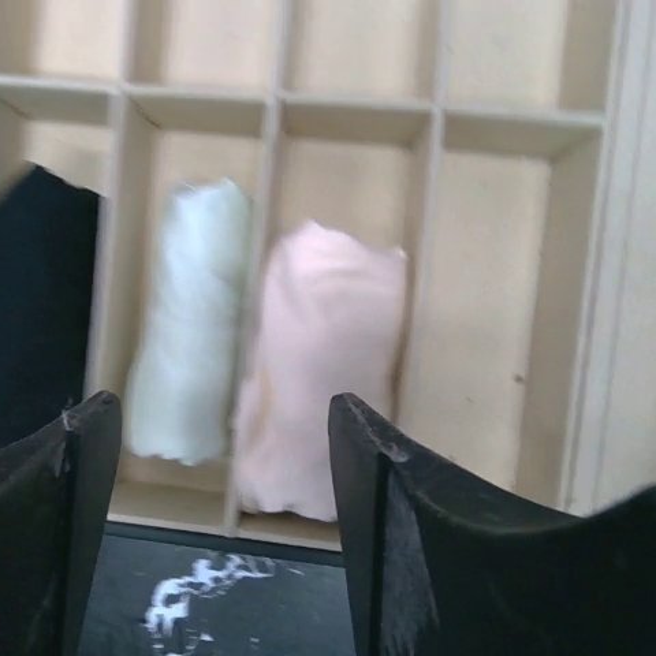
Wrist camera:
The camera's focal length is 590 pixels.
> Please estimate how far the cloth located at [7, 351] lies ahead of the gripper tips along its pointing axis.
Around 4.9 centimeters.
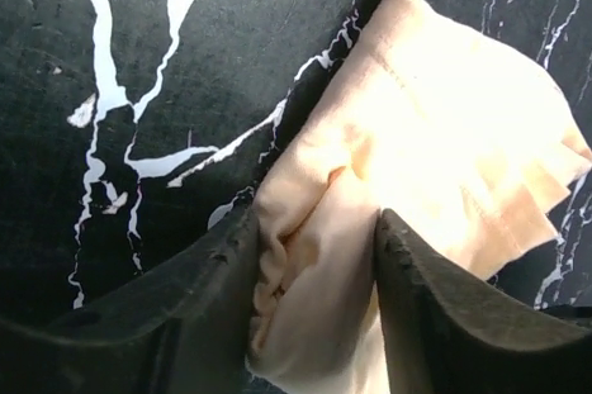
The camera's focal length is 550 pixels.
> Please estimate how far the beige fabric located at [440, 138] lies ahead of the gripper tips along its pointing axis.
Around 2.2 centimeters.
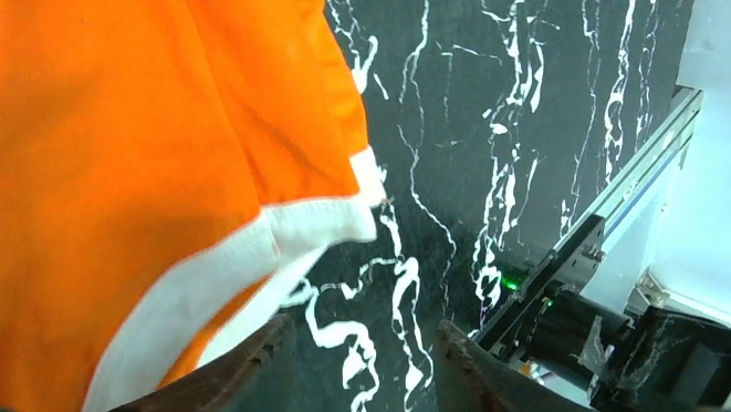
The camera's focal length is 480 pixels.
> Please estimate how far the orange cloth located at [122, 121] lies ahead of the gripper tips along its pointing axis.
Around 1.2 centimeters.
